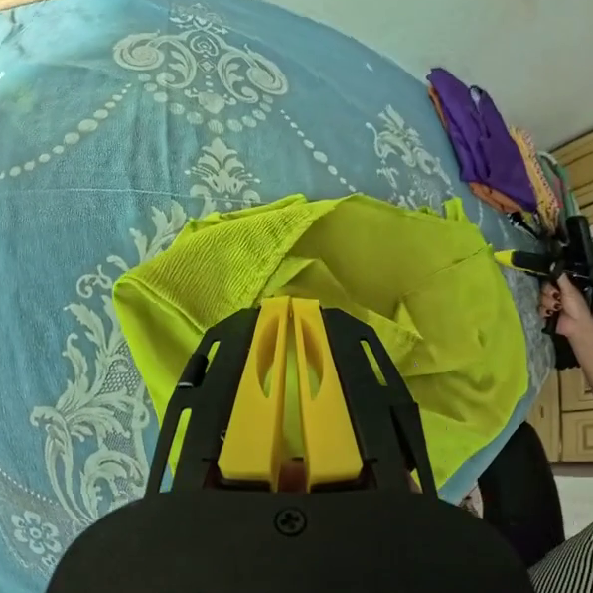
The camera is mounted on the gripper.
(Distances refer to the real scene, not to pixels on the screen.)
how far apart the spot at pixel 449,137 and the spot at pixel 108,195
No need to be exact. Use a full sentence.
A string stretched from the spot at pixel 449,137 to the spot at pixel 108,195 would measure 33 in.
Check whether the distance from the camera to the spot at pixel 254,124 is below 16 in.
Yep.
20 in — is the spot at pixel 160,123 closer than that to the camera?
Yep.
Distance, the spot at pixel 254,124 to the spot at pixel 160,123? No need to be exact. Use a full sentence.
As the crow flies, the spot at pixel 254,124 to the spot at pixel 160,123 is 5 in.
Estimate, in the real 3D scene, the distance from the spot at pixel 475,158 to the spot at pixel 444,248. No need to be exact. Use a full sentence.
distance from the spot at pixel 475,158 to the spot at pixel 444,248 is roughly 14 in
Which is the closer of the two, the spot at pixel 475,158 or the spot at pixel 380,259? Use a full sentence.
Of the spot at pixel 380,259 and the spot at pixel 475,158, the one nearer the lens is the spot at pixel 380,259.
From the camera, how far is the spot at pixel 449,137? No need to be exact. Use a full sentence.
The camera is separated from the spot at pixel 449,137 by 26 in.
